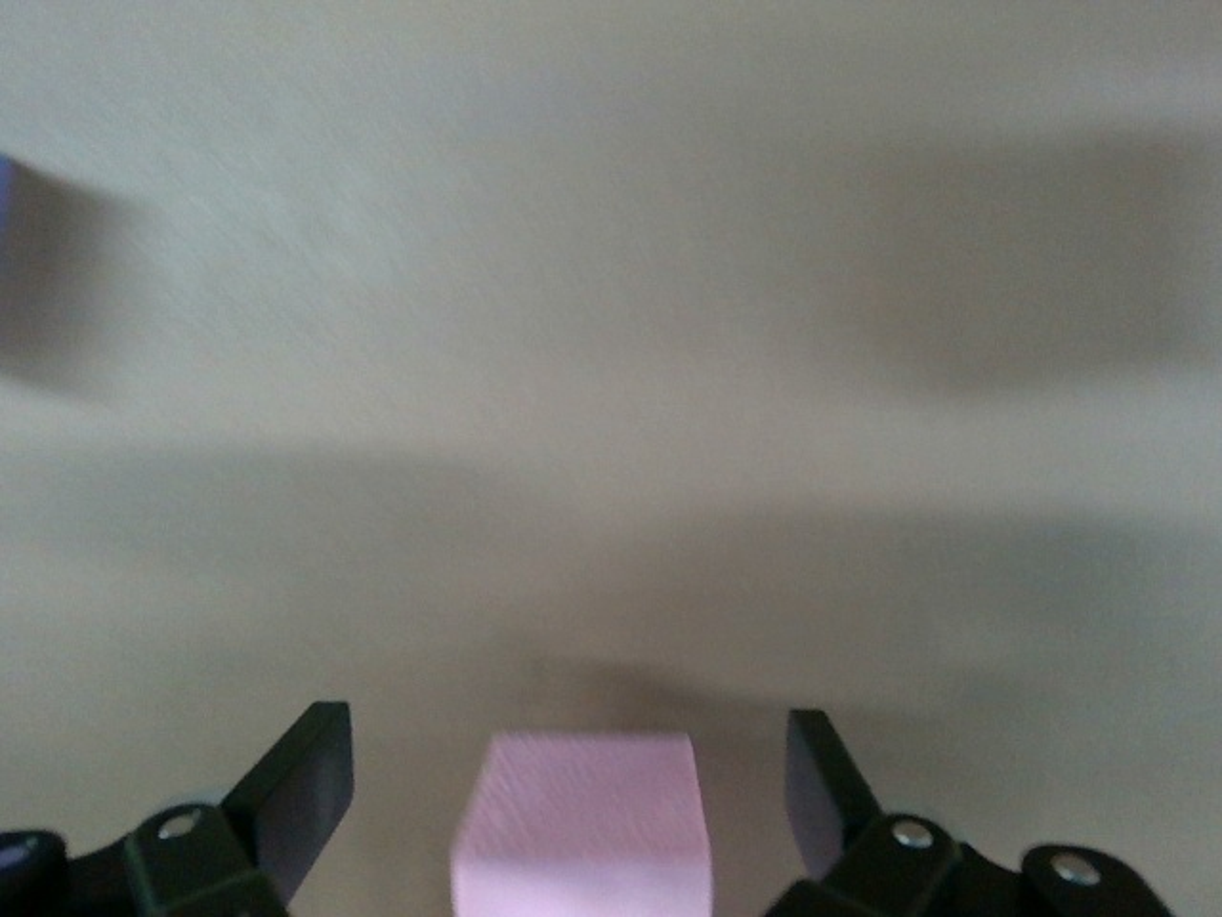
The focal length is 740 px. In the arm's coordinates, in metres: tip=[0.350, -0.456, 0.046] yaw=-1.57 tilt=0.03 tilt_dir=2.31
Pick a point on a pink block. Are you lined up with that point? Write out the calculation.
Pink block: at (583, 826)
Going straight down, the gripper lands at: (586, 656)
Gap right in the picture ≈ 0.003 m
Gap up in the picture ≈ -0.017 m
Picture right, in the arm's axes = (cos(yaw), sin(yaw)) = (cos(-1.57), sin(-1.57)) = (0.001, -1.000)
Picture up, in the arm's axes = (-sin(yaw), cos(yaw)) = (1.000, 0.001)
Move = gap right × picture right + gap up × picture up = 0.003 × (0.001, -1.000) + (-0.017) × (1.000, 0.001) = (-0.017, -0.003) m
New position = tip + move = (0.350, -0.456) + (-0.017, -0.003) = (0.333, -0.459) m
Length of the move = √((-0.017)² + (-0.003)²) = 0.017 m
Lined up (within 0.02 m)? 0.017 < 0.02, so yes
